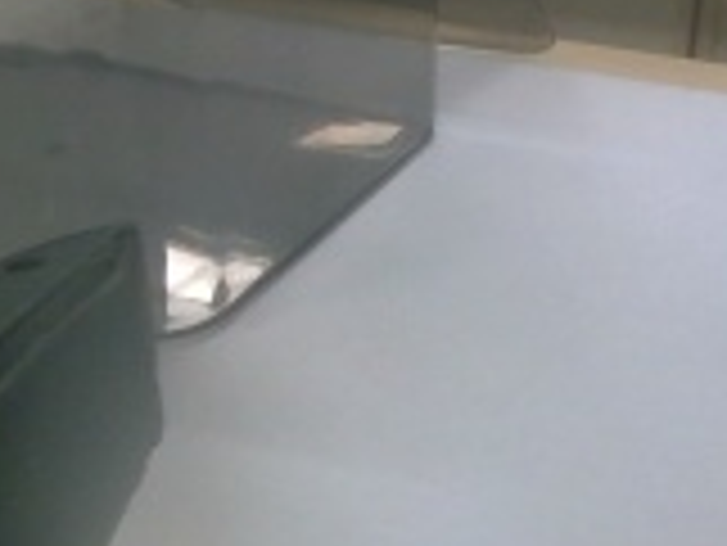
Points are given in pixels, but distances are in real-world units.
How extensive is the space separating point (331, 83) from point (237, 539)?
0.135 m

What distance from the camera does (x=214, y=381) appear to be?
250 millimetres

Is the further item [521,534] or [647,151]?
[647,151]

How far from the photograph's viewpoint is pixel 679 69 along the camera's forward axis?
488 mm

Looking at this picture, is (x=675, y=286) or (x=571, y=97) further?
(x=571, y=97)

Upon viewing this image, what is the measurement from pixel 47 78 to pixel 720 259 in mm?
189

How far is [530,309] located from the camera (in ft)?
0.880

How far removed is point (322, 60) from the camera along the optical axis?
0.915 ft

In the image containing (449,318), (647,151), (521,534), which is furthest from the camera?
(647,151)

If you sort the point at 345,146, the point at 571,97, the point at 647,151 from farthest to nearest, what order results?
the point at 571,97 → the point at 647,151 → the point at 345,146

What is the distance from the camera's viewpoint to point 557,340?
255 millimetres

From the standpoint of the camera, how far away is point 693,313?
262 millimetres

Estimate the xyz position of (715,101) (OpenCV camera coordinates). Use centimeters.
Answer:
(14.7, -7.1, 39.0)

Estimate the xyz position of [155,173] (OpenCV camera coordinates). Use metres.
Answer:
(-0.048, -0.024, 0.242)

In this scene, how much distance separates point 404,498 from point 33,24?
13.2cm

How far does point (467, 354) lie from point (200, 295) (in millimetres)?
70

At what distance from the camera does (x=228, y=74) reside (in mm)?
242

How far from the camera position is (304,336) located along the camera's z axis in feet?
0.864

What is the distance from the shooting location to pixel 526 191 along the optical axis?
0.327m

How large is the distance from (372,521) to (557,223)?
13.4 cm

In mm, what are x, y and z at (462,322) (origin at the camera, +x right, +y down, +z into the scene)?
(27, 13, 264)

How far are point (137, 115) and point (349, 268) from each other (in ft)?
0.271

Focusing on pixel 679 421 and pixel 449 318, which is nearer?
pixel 679 421
